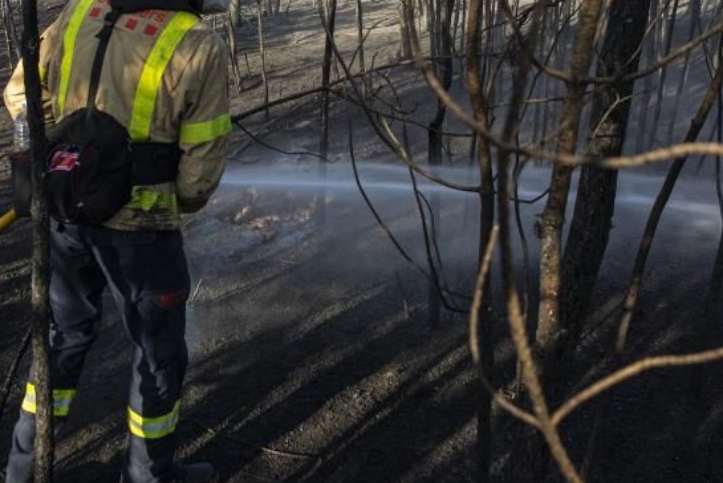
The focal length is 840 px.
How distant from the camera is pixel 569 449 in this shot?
141 inches

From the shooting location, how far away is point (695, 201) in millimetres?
7636

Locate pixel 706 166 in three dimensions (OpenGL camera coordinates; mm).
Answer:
(3560, 781, -8967)

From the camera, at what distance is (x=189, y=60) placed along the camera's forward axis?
267 centimetres

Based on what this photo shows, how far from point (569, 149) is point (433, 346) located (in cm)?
298

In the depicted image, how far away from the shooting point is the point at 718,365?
421cm

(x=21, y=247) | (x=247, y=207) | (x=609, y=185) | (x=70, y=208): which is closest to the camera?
(x=609, y=185)

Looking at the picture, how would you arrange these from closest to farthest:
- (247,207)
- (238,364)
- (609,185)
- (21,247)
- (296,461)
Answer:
(609,185)
(296,461)
(238,364)
(21,247)
(247,207)

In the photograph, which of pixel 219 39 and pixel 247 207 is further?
pixel 247 207

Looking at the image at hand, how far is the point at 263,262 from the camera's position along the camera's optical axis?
549cm

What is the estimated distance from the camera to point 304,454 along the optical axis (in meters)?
3.50

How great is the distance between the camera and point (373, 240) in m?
5.87

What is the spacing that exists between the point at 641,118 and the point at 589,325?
288 cm

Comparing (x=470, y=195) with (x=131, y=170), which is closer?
(x=131, y=170)

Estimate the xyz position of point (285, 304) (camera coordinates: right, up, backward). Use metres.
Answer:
(-0.44, -0.37, -4.91)

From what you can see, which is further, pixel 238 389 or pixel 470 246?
pixel 470 246

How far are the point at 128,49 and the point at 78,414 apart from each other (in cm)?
180

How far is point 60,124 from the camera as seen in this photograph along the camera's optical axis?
269cm

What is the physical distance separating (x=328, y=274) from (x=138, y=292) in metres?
2.46

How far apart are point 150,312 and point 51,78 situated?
2.90ft

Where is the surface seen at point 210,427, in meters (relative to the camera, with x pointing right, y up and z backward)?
(-0.66, -0.81, -3.65)

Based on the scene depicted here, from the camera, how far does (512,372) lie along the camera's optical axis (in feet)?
13.7

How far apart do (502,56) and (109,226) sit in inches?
65.2
